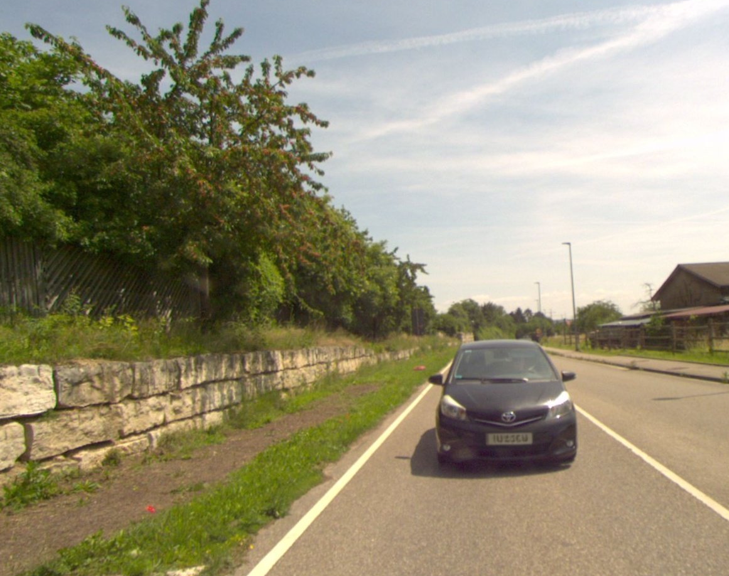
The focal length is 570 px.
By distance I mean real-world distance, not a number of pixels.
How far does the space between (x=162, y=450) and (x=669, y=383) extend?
43.2ft

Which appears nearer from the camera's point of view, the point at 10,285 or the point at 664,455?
the point at 664,455

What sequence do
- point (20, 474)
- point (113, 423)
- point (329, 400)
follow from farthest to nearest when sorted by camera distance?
point (329, 400) → point (113, 423) → point (20, 474)

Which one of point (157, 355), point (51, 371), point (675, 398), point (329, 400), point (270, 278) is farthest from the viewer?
point (270, 278)

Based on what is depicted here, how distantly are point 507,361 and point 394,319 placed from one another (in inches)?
1028

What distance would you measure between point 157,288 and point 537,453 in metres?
10.0

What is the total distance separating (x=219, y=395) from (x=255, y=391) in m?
1.68

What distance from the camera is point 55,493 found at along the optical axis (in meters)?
6.99

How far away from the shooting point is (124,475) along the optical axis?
26.5 ft

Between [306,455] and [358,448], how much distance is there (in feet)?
3.25

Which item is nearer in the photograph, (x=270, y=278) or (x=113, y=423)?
(x=113, y=423)

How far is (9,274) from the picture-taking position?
9.95 m

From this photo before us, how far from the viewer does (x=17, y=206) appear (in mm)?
9038

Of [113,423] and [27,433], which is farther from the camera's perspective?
[113,423]

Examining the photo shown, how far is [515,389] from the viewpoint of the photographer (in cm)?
707

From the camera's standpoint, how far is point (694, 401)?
1110cm

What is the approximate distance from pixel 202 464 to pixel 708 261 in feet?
155

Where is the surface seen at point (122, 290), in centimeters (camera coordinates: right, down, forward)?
(-455, 13, 1271)

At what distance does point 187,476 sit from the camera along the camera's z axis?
8.02 m

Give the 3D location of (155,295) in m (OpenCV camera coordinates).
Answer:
(-4.31, 0.24, 13.78)

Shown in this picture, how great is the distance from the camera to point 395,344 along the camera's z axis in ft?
119

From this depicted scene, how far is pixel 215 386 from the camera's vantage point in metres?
11.3

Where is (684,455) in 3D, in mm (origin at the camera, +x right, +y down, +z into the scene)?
(4162, 2170, 6571)
